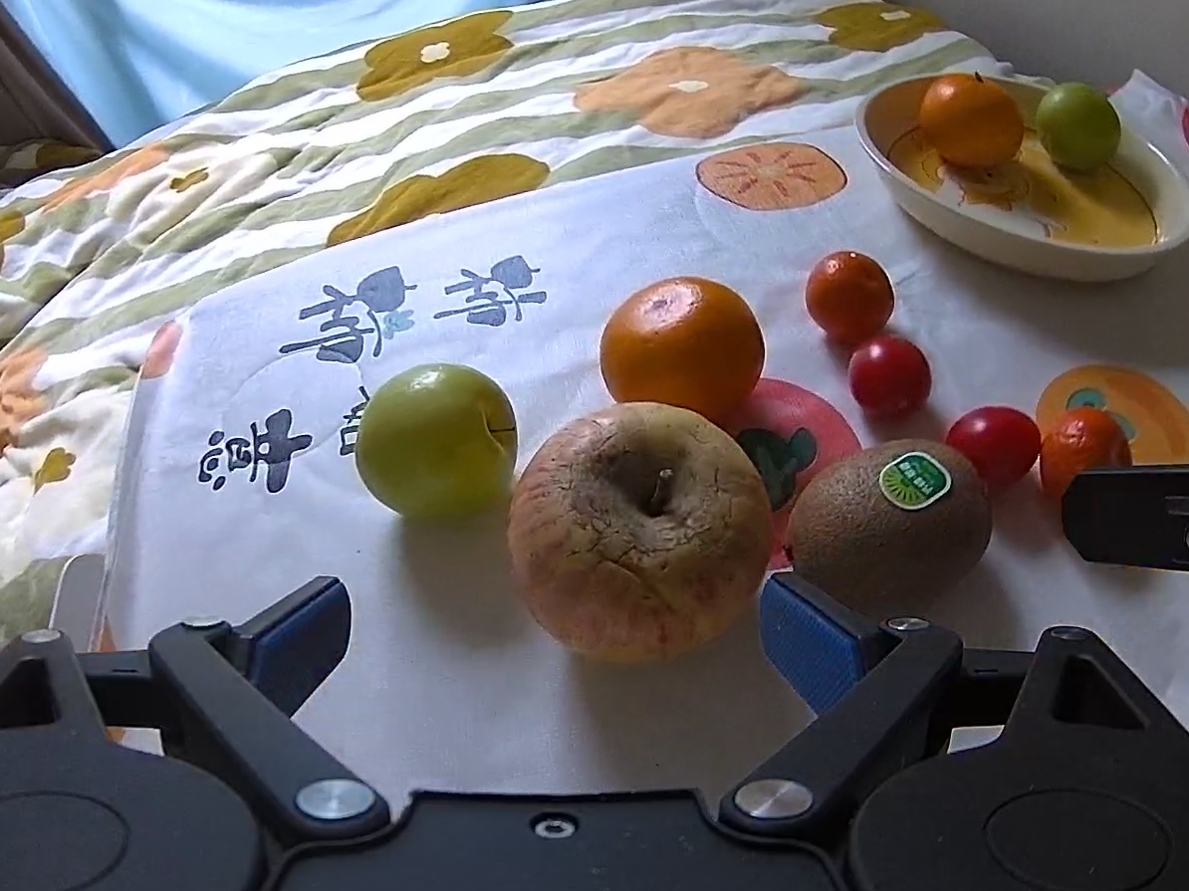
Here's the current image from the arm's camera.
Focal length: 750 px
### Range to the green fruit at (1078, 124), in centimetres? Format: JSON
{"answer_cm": 31.3}

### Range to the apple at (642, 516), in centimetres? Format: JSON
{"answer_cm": 18.4}

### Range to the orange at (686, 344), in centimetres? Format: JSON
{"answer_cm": 24.6}

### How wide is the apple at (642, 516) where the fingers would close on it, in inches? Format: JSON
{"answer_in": 2.7}

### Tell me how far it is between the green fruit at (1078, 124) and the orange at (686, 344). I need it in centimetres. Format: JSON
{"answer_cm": 29.1}

